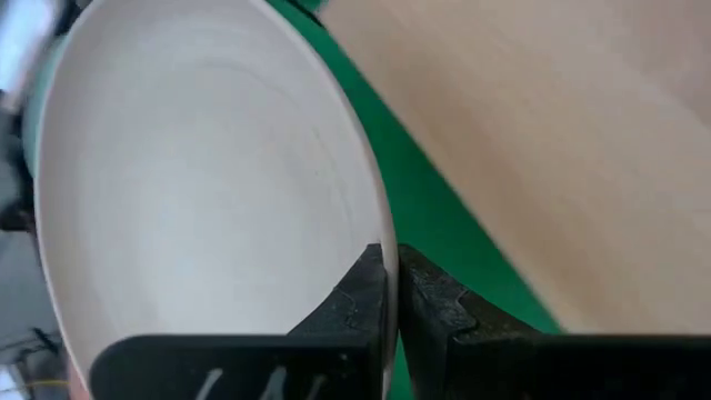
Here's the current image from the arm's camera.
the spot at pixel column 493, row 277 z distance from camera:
21 cm
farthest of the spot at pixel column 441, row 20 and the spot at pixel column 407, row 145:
the spot at pixel column 407, row 145
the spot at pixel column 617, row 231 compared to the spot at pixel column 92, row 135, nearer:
the spot at pixel column 617, row 231
